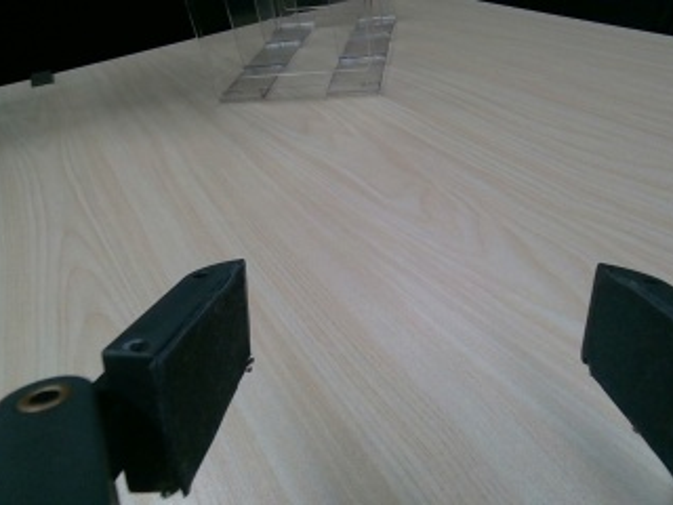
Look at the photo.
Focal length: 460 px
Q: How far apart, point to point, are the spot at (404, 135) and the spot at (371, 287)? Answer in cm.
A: Somewhere around 15.1 cm.
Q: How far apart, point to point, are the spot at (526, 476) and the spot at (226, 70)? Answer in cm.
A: Somewhere around 46.4 cm.
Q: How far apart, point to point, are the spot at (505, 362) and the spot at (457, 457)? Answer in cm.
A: Somewhere around 4.2 cm.
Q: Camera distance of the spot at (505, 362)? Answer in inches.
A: About 6.6 in.
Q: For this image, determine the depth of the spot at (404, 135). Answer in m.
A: The spot at (404, 135) sits about 0.320 m away.
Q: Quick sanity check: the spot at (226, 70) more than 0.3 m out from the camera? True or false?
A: true
